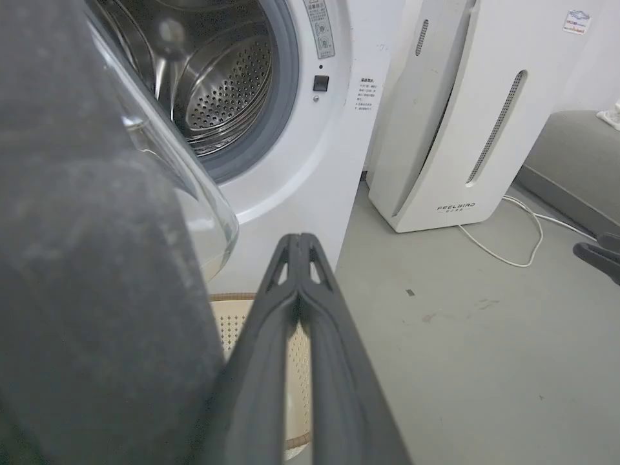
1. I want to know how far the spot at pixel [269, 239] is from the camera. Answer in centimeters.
approximately 58.4 cm
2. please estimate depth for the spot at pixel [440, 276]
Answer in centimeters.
approximately 87.4 cm
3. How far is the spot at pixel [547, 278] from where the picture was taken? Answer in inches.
approximately 36.1 in
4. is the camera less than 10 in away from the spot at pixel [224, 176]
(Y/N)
N
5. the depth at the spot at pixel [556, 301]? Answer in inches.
approximately 33.3 in
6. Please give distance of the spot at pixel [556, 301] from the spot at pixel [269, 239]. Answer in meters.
approximately 0.807 m
